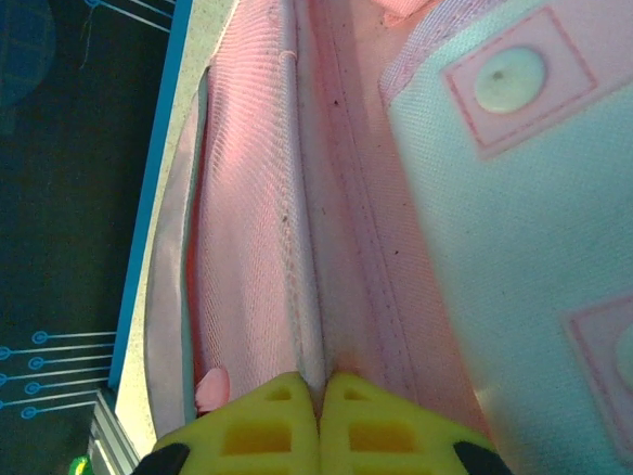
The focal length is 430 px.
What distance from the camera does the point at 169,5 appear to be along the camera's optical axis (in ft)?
1.804

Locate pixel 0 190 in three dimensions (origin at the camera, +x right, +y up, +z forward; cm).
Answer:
(-36.5, 5.4, 48.3)

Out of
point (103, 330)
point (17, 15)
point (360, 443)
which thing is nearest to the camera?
point (360, 443)

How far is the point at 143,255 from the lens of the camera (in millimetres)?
544

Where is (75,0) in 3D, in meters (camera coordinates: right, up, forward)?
(-0.277, 0.272, 0.482)

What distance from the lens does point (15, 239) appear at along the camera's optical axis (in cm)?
50.6

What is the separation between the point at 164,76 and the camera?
0.554 meters

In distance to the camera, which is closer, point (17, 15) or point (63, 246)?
point (17, 15)

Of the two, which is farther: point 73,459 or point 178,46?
point 73,459

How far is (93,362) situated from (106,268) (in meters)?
0.144

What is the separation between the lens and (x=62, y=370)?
1.910ft

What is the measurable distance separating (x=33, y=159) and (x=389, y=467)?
22.52 inches

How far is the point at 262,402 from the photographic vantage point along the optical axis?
0.076 metres

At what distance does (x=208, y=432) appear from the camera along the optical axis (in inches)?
2.60

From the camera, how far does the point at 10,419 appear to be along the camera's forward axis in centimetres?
55.4

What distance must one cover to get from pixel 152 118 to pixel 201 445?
0.586m

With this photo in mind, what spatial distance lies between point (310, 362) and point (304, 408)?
2.0 cm

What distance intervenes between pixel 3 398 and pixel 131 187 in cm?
32.0

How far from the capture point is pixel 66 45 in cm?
48.8

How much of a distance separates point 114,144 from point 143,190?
0.069 metres

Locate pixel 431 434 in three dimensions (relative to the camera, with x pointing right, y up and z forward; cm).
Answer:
(1.8, -3.0, 6.5)

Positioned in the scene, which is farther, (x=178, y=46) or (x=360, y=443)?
(x=178, y=46)

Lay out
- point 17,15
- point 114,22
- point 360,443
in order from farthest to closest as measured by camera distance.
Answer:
point 114,22, point 17,15, point 360,443
